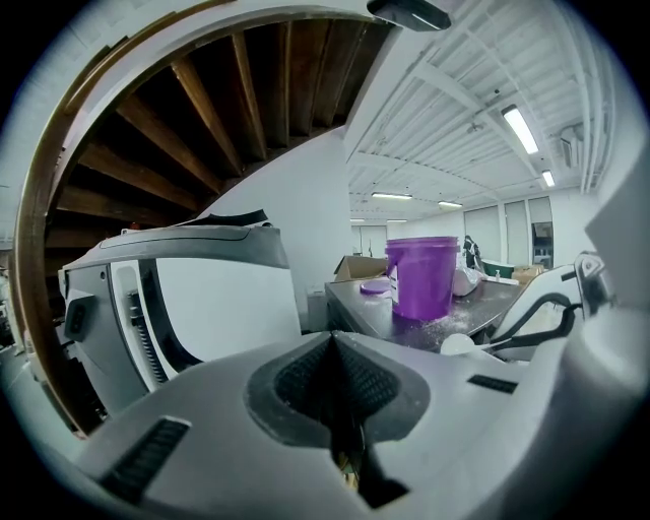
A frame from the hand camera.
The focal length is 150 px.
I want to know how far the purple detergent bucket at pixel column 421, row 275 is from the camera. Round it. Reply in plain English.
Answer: It's roughly 0.3 metres from the lens.
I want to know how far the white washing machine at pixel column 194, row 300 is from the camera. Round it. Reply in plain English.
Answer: It's roughly 0.2 metres from the lens.
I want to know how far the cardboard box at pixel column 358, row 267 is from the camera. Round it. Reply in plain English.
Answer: It's roughly 1.2 metres from the lens.
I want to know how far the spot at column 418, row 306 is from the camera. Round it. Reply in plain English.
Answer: It's roughly 0.3 metres from the lens.
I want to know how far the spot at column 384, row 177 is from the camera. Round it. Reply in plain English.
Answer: It's roughly 3.0 metres from the lens.
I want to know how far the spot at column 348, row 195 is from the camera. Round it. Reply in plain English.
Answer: It's roughly 1.7 metres from the lens.
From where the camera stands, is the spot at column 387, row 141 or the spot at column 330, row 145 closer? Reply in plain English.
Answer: Should be the spot at column 330, row 145.
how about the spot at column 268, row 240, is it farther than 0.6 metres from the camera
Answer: No.
